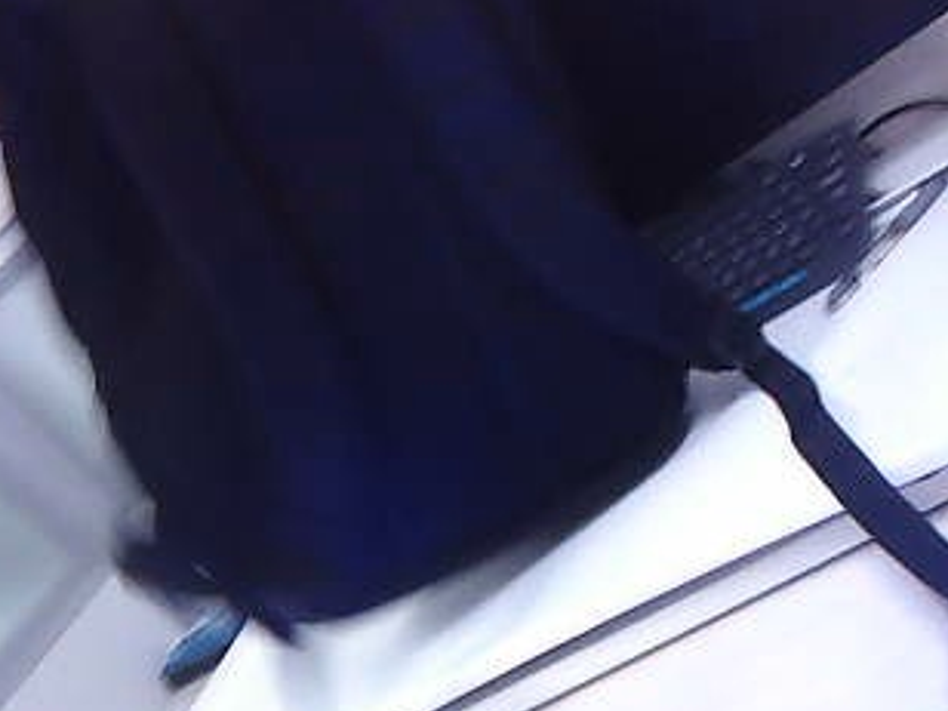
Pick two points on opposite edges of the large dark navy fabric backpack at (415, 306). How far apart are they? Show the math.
Physical size ≈ 31.7 cm
Edge pixels: (155, 504), (589, 175)
Size in pixels = √((589 - 155)² + (504 - 175)²) = 545 px
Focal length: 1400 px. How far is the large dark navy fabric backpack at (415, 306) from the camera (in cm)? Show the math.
Distance from the camera = focal length × physical size / size in pixels = 1400 × 31.7 / 545 = 81.4 cm
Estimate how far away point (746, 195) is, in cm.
103.2
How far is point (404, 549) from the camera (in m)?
0.83
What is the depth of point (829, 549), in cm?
76.7
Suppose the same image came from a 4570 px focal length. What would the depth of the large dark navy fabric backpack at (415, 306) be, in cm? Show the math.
Distance from the camera = focal length × physical size / size in pixels = 4570 × 31.7 / 545 = 265.8 cm
